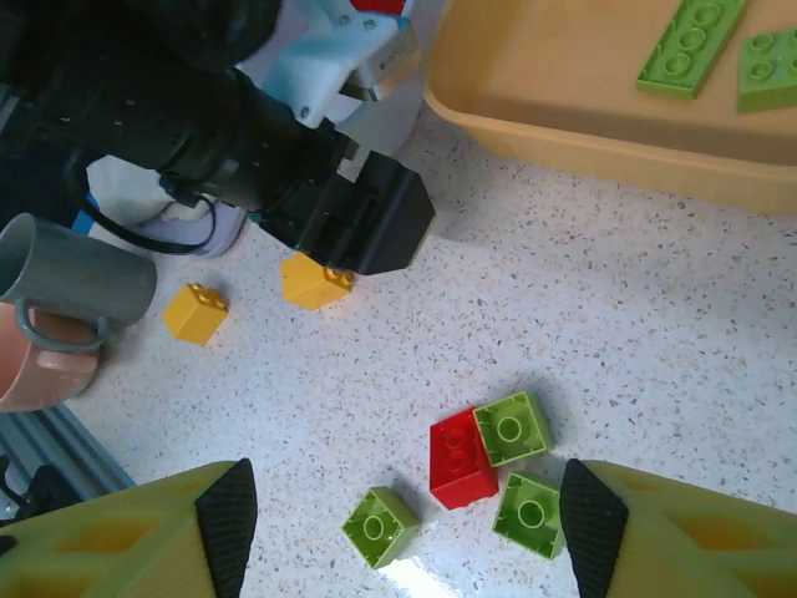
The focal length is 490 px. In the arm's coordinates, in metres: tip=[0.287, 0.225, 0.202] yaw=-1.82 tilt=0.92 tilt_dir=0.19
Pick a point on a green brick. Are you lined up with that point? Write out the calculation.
Green brick: at (679, 65)
Going straight down, the gripper lands at: (588, 478)
Offset right in the image ~ 0.081 m
Offset up in the image ~ 0.217 m
Image right, in the arm's axes = (cos(yaw), sin(yaw)) = (cos(-1.82), sin(-1.82)) = (-0.247, -0.969)
Image up, in the arm's axes = (-sin(yaw), cos(yaw)) = (0.969, -0.247)
Move = offset right * image right + offset up * image up = 0.081 * (-0.247, -0.969) + 0.217 * (0.969, -0.247) = (0.190, -0.132) m
Goal = tip + move = (0.287, 0.225) + (0.190, -0.132) = (0.477, 0.093) m
Distance to move = sqrt(0.190**2 + (-0.132)**2) = 0.231 m
Lined up (within 0.02 m)? 0.231 >= 0.02, so no
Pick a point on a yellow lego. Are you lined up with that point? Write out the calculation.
Yellow lego: at (197, 310)
Going straight down, the gripper lands at: (588, 478)
Offset right in the image ~ -0.285 m
Offset up in the image ~ 0.133 m
Image right, in the arm's axes = (cos(yaw), sin(yaw)) = (cos(-1.82), sin(-1.82)) = (-0.247, -0.969)
Image up, in the arm's axes = (-sin(yaw), cos(yaw)) = (0.969, -0.247)
Move = offset right * image right + offset up * image up = -0.285 * (-0.247, -0.969) + 0.133 * (0.969, -0.247) = (0.199, 0.243) m
Goal = tip + move = (0.287, 0.225) + (0.199, 0.243) = (0.486, 0.468) m
Distance to move = sqrt(0.199**2 + 0.243**2) = 0.314 m
Lined up (within 0.02 m)? 0.314 >= 0.02, so no
